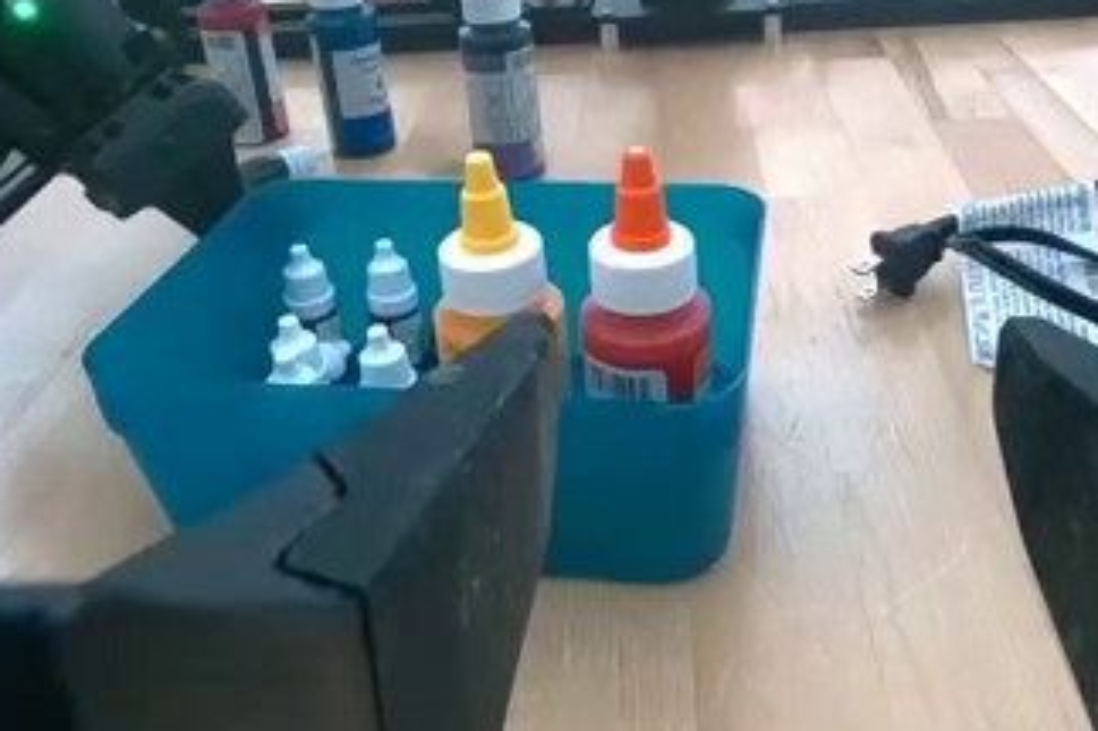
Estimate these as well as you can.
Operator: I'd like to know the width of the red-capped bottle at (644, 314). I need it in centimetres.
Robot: Maybe 2.5 centimetres.
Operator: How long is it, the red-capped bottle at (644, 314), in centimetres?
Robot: It comes to about 6.2 centimetres.
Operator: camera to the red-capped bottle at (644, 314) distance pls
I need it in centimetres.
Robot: 27.1 centimetres.
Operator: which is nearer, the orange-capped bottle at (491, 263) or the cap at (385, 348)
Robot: Looks like the orange-capped bottle.
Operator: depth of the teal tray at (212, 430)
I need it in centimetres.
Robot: Roughly 28.4 centimetres from the viewpoint.
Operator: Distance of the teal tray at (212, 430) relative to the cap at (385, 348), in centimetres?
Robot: About 7.2 centimetres.
